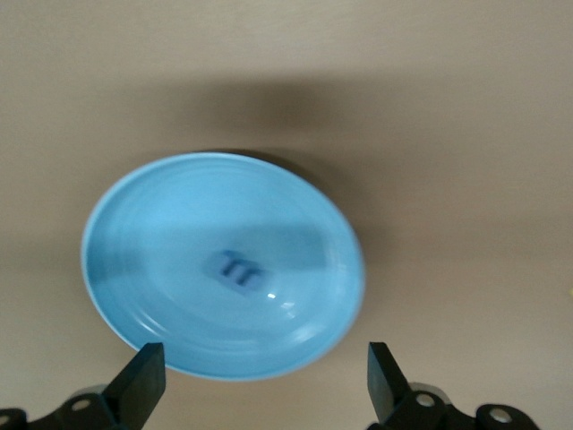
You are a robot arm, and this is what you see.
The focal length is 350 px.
1. Is the gripper currently to the right of the blue plate at (153, 224), so that it must move left?
A: No B: Yes
B
2. Teleop check — nudging the hand 20 centimetres forward, would it still be short of the blue plate at (153, 224)?
A: Yes B: No
B
3. In the camera on the hand, the blue plate at (153, 224) is how much up or down from the gripper center line?
A: down by 5.1 centimetres B: up by 5.1 centimetres
B
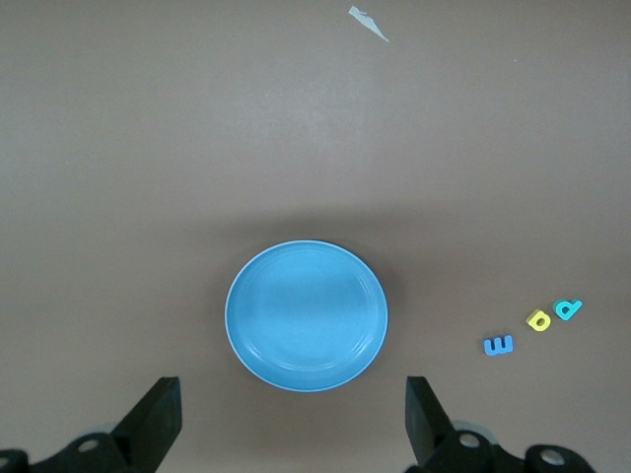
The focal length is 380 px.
4. Teleop check — nudging the hand 80 centimetres forward, would it still be short of the blue plate at (305, 315)?
A: No B: Yes
A
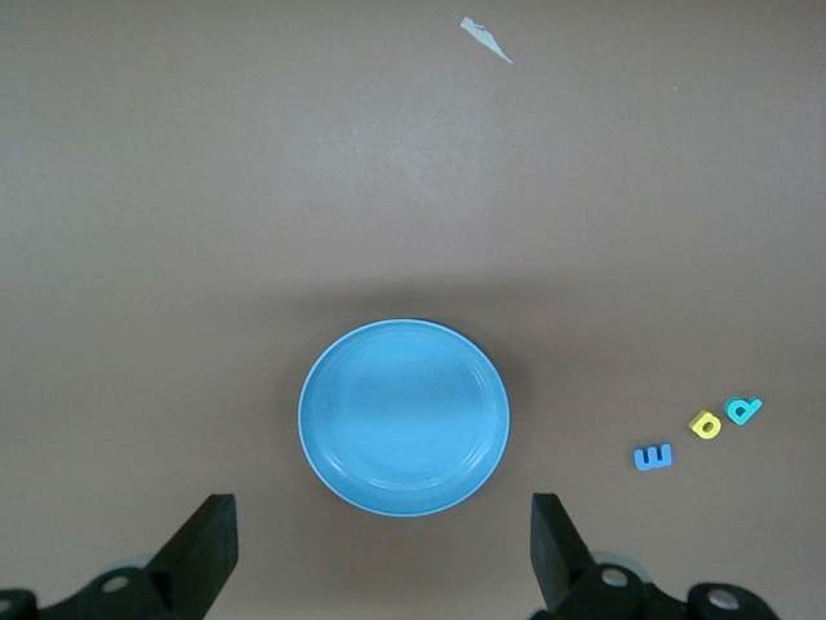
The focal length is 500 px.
5. Teleop check — nudging the hand 20 centimetres forward, would it still be short of the blue plate at (405, 417)?
A: No B: Yes
B
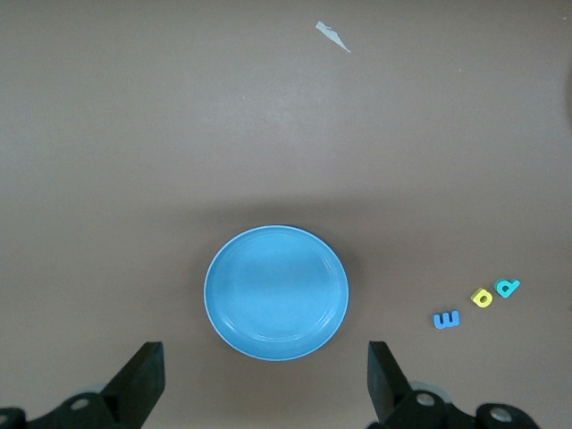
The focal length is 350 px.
6. Teleop check — nudging the hand 70 centimetres forward, would it still be short of the blue plate at (278, 292)?
A: No B: Yes
A
